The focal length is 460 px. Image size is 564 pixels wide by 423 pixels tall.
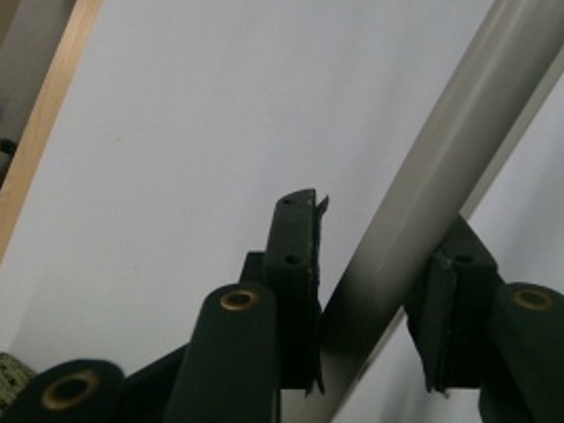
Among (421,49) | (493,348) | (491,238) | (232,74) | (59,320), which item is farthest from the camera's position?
(59,320)

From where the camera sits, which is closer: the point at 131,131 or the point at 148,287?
the point at 148,287

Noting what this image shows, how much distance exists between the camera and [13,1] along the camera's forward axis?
4.420 feet

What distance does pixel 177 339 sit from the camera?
0.858 ft

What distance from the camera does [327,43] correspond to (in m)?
0.260

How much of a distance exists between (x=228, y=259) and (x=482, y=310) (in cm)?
19.3

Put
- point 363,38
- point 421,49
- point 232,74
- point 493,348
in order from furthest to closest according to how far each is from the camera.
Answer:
point 232,74 > point 363,38 > point 421,49 > point 493,348

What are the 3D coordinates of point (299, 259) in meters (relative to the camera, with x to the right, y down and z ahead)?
(0.003, 0.009, 0.081)

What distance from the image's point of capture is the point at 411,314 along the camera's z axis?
0.092 metres

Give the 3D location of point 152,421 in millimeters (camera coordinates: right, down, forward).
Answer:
(-18, 29, 65)

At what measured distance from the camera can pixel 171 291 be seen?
0.274 meters

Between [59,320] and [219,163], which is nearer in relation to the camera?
[219,163]

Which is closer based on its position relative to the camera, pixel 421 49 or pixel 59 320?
pixel 421 49

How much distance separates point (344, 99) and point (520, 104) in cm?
17.7

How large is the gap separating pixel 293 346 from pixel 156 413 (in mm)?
25

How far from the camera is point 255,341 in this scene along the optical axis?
64mm

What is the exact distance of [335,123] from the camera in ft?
0.791

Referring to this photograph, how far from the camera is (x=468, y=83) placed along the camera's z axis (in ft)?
0.233

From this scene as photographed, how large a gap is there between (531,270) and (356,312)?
11.6 centimetres

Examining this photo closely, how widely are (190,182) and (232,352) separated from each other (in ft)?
0.781

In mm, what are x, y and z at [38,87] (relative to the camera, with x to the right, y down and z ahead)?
(-925, -476, 1797)

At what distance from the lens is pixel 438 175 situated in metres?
0.075
